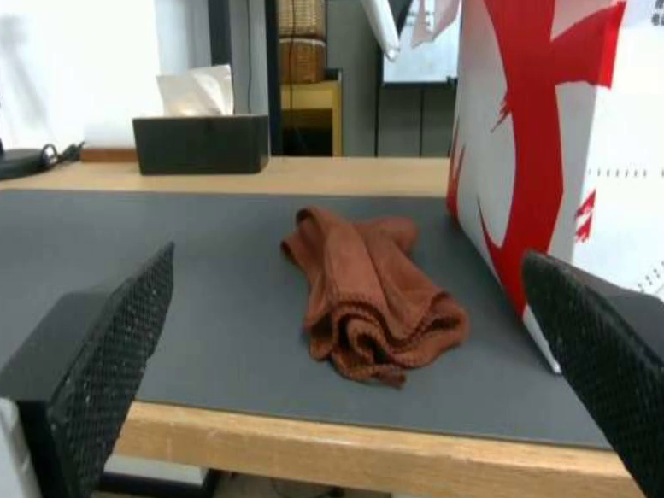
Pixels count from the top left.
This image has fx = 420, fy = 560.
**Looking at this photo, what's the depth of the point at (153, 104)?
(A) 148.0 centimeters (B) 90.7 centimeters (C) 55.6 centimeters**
B

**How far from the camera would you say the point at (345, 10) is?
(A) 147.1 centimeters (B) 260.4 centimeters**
B

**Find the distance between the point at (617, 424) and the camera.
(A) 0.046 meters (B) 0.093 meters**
B

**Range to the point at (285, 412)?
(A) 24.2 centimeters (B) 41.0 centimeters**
A

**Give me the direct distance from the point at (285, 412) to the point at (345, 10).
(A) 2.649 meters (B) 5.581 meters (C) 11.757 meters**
A

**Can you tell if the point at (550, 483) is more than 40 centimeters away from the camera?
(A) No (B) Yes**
A

